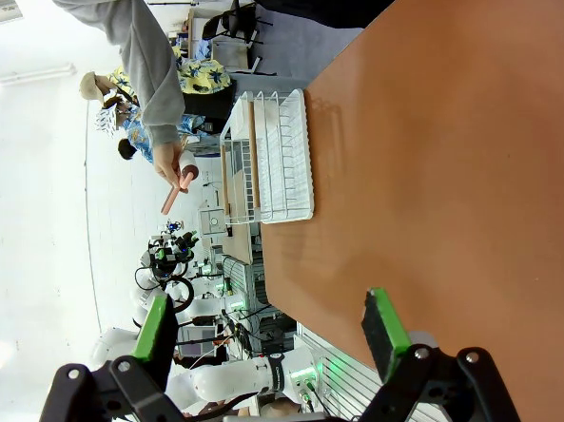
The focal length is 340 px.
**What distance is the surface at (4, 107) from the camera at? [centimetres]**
About 311.9 cm from the camera.

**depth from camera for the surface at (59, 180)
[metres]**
Roughly 3.375 m from the viewpoint.

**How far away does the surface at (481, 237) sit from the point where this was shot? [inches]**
Its depth is about 14.1 in.

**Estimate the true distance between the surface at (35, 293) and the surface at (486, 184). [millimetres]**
4259 mm

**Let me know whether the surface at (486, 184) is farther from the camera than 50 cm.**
no

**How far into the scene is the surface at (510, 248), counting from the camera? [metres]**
That's 0.316 m.

